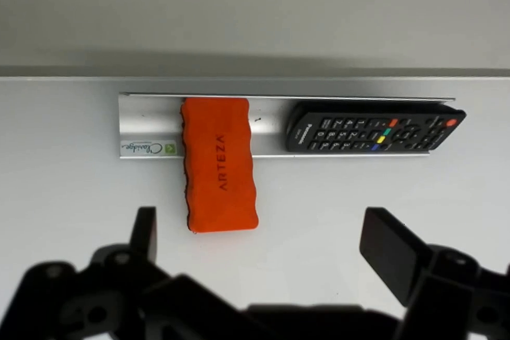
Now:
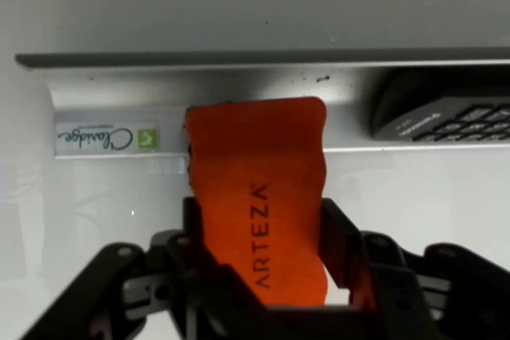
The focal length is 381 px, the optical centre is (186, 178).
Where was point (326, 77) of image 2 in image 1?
[259, 118]
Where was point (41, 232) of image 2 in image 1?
[101, 211]
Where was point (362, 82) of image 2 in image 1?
[280, 121]
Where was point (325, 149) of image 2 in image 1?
[264, 156]
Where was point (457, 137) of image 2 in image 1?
[328, 145]
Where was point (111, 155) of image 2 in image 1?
[150, 157]
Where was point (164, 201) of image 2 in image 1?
[177, 191]
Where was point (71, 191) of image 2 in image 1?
[122, 185]
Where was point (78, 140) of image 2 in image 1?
[133, 148]
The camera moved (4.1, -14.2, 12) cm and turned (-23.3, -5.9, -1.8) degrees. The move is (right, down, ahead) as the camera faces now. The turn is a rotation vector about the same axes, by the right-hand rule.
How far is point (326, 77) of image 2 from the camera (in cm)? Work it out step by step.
Match in image 1: (259, 118)
Lens distortion: small
With the camera's turn undone = (259, 118) rotated by (23.3, 5.9, 1.8) degrees = (322, -63)
Parallax in y = -63 - 77 = -140 px
Pixels from centre = -63 - 178 = -241 px
Depth = (focal length * move down - pixels from centre * move ahead) / parallax = (381 * (-14.2) - (-241) * 12) / (-140) = (-5410.2 - (-2892)) / (-140) = -2518.2 / (-140) = 18.0 cm
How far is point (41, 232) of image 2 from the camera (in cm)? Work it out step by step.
Match in image 1: (101, 211)
Lens distortion: small
With the camera's turn undone = (101, 211) rotated by (23.3, 5.9, 1.8) degrees = (140, 50)
Parallax in y = 50 - 232 = -182 px
Pixels from centre = 50 - 178 = -128 px
Depth = (focal length * move down - pixels from centre * move ahead) / parallax = (381 * (-14.2) - (-128) * 12) / (-182) = (-5410.2 - (-1536)) / (-182) = -3874.2 / (-182) = 21.3 cm
